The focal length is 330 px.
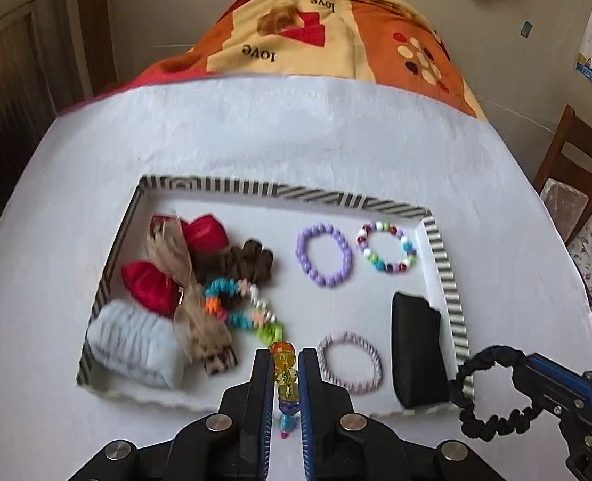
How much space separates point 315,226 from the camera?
0.361 m

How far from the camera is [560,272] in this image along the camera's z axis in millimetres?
414

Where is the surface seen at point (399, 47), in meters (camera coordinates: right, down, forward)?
(0.199, -0.375, 0.530)

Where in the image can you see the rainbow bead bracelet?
[284, 381]

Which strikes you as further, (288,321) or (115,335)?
(288,321)

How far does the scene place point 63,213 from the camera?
12.40 inches

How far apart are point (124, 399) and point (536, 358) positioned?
0.302m

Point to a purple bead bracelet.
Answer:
(323,256)

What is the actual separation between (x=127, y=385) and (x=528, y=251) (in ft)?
1.812

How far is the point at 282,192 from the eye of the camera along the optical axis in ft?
1.146

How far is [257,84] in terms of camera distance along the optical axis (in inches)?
17.00

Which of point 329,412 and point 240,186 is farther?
point 240,186

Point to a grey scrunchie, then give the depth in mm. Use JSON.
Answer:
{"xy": [133, 342], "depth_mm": 214}

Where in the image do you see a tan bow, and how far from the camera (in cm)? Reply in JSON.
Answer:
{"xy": [192, 311], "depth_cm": 24.8}

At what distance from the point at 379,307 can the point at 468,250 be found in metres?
0.172

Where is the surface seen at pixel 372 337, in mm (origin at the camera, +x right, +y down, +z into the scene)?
(73, 90, 293)

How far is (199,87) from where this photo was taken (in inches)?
16.32

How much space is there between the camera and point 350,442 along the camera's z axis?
0.067 m

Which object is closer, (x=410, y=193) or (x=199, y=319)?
(x=199, y=319)

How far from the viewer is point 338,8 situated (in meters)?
0.554

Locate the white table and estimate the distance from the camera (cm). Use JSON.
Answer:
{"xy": [21, 342], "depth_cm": 22.0}

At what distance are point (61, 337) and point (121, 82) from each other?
740 millimetres

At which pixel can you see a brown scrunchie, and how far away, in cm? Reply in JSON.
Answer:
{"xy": [248, 261], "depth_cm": 29.9}
